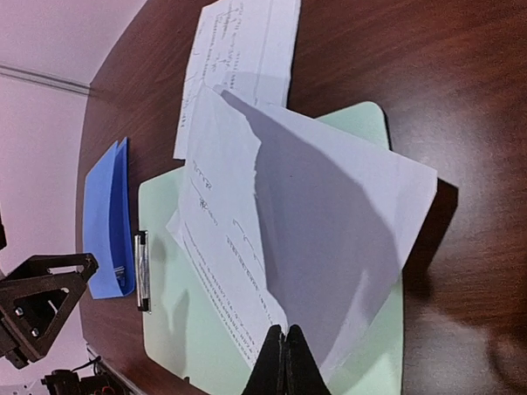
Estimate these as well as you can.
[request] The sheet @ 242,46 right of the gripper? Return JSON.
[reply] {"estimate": false}
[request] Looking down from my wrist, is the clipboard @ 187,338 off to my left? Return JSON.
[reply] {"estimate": true}
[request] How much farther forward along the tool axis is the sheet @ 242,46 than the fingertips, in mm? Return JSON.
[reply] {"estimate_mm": 214}
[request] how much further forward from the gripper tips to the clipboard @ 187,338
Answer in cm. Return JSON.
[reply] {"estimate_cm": 10.5}
